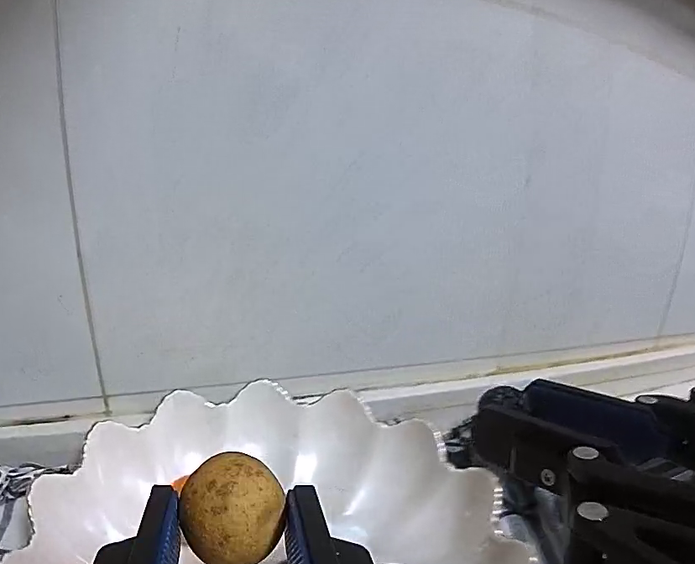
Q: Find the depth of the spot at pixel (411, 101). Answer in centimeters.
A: 34.0 centimeters.
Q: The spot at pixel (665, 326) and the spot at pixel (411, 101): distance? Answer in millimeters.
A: 422 millimeters.
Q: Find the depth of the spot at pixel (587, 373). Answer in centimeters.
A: 48.9 centimeters.
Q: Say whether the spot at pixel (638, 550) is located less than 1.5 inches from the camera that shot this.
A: Nope.
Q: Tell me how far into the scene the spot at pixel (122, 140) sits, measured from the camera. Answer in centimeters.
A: 28.7 centimeters.
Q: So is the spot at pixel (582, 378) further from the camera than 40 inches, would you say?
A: Nope.
